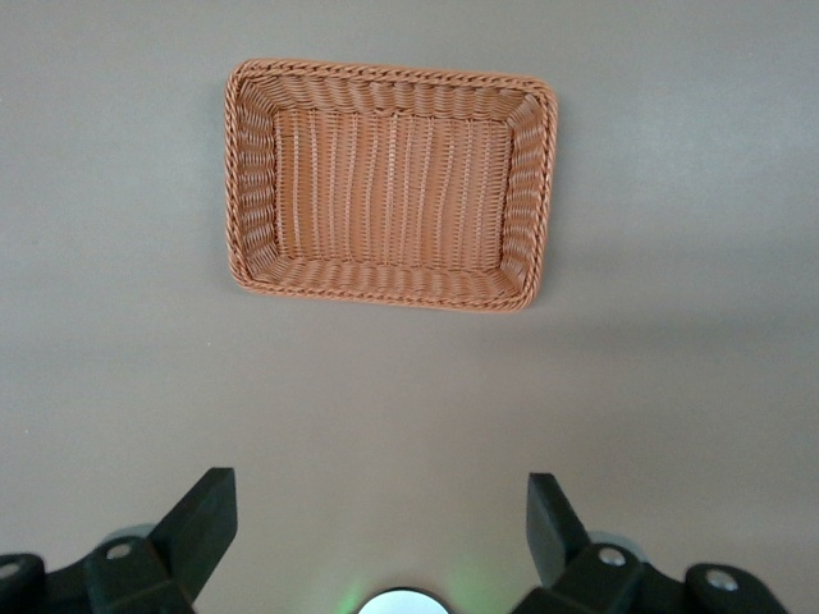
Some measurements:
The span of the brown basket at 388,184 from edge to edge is 24.5 centimeters.
